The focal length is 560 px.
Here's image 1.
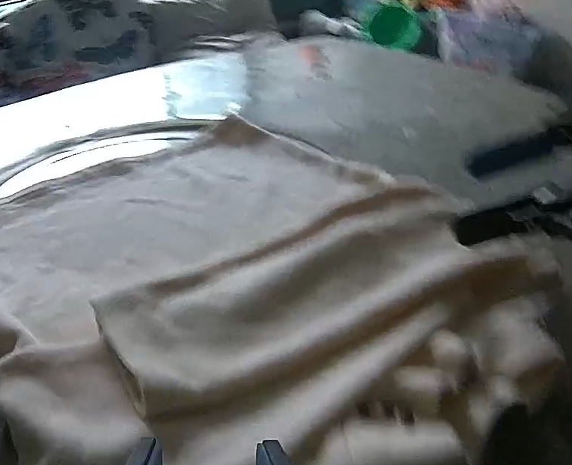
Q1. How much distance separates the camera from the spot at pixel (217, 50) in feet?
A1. 6.8 ft

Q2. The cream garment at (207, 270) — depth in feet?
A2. 0.9 ft

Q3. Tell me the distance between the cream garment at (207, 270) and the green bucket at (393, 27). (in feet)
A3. 7.8 ft

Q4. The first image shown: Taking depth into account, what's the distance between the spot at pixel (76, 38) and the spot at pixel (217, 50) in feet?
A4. 1.8 ft

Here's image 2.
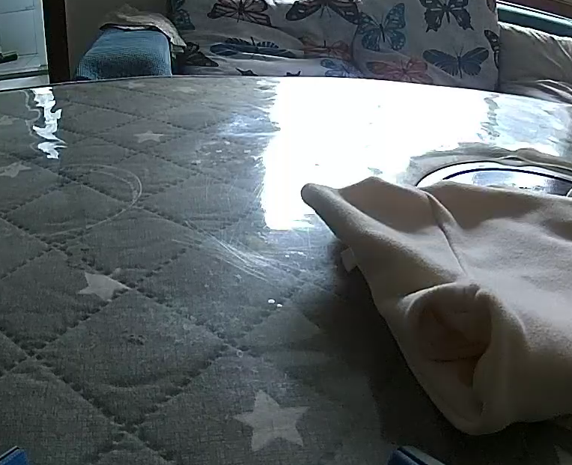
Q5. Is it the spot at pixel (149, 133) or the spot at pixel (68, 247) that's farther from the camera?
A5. the spot at pixel (149, 133)

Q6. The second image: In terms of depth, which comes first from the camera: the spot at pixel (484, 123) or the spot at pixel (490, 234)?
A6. the spot at pixel (490, 234)

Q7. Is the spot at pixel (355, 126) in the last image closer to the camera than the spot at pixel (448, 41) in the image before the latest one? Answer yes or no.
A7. yes

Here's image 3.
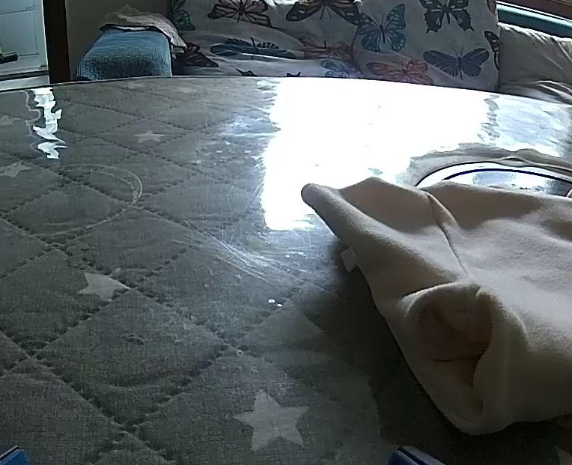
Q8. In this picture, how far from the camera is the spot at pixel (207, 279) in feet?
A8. 0.8 ft

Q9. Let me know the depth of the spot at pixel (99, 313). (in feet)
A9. 0.7 ft

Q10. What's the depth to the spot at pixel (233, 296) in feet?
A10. 0.8 ft

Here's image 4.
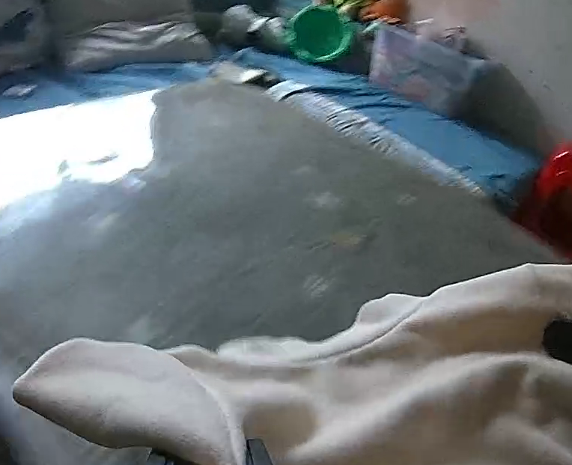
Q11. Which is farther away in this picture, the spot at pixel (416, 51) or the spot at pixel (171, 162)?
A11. the spot at pixel (416, 51)

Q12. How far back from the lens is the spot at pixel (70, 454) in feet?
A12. 0.8 ft

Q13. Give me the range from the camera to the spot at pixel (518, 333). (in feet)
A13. 0.8 ft

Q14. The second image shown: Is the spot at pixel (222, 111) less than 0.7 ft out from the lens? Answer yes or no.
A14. no

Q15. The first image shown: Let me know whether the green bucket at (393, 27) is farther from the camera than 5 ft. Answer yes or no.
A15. yes

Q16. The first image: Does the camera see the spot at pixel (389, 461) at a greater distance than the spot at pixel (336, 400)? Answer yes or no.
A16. no

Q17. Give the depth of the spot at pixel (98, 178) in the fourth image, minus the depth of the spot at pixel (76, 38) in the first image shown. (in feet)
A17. -4.4 ft

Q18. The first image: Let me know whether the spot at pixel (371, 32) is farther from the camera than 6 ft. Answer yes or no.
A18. yes

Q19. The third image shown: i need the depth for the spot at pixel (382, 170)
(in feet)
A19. 1.2 ft

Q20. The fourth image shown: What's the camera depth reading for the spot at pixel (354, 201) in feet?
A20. 1.7 ft

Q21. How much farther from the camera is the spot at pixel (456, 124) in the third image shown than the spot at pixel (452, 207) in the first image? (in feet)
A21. 0.6 ft

